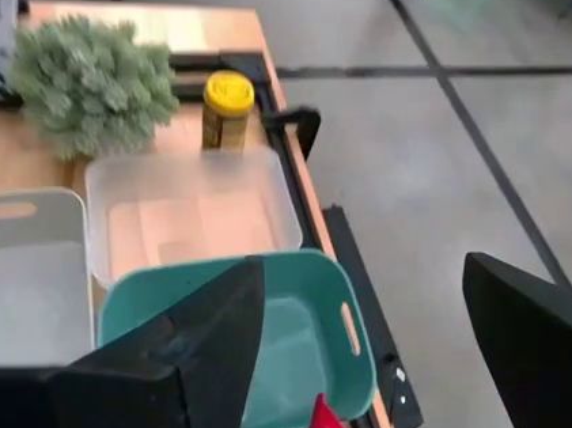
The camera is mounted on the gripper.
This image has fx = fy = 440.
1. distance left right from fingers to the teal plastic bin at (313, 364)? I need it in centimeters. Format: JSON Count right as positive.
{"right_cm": -1.7}
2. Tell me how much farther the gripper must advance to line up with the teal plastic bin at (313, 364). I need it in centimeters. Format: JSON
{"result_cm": 24.4}
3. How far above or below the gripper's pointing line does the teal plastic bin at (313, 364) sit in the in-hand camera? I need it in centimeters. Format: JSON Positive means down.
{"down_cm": 23.7}
